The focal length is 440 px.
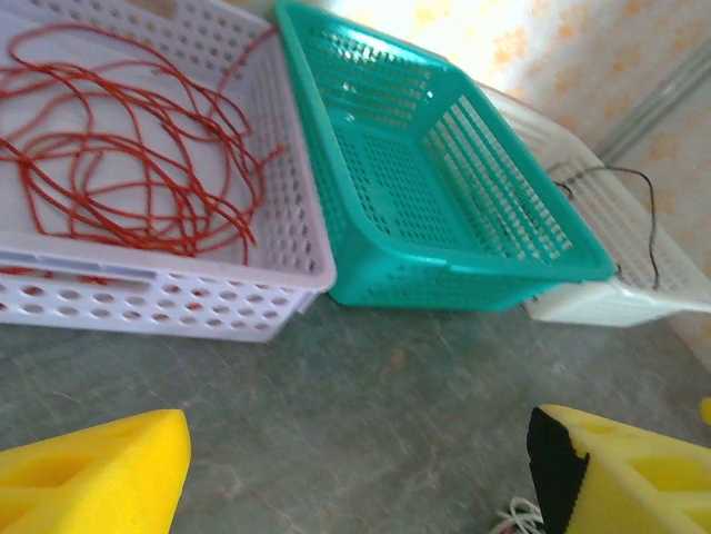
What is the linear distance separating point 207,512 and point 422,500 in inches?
5.32

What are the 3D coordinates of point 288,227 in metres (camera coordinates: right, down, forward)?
(-0.041, -0.027, 0.293)

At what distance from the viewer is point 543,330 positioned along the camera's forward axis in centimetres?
47.5

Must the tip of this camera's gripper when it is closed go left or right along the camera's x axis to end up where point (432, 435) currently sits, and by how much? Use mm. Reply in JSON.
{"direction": "right", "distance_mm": 58}

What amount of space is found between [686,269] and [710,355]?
24.0cm

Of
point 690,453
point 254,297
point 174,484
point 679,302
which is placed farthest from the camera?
point 679,302

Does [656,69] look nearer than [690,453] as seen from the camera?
No

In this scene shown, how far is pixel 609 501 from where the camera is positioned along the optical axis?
0.06 meters

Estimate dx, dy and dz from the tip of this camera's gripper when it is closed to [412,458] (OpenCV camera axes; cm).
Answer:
(4.1, 9.4, 19.9)

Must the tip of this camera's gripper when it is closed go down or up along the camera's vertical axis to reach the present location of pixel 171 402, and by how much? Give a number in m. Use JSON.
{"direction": "down", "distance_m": 0.040}

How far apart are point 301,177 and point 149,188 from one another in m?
0.12

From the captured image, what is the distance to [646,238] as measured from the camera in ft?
1.88

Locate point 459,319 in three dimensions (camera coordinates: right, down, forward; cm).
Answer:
(10.4, 4.9, 41.6)

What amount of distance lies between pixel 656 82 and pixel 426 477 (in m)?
0.77

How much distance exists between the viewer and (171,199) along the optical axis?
33.0 cm

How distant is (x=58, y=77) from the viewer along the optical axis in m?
0.34

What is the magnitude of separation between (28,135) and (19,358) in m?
0.17

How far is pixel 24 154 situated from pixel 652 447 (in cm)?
36.1

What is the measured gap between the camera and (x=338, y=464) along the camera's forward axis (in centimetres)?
26.5

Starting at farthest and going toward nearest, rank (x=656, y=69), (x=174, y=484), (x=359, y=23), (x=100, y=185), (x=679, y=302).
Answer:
(x=656, y=69) > (x=359, y=23) > (x=679, y=302) > (x=100, y=185) > (x=174, y=484)

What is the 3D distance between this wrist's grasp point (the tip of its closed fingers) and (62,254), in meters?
0.15

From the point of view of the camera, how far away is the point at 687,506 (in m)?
0.06

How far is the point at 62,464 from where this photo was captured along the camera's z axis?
7.3cm

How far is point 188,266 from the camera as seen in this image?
20.4cm

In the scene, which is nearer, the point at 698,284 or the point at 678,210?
the point at 698,284

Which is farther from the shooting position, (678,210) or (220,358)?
(678,210)

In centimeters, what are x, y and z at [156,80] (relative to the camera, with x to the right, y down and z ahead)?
(-18.3, -17.6, 40.8)
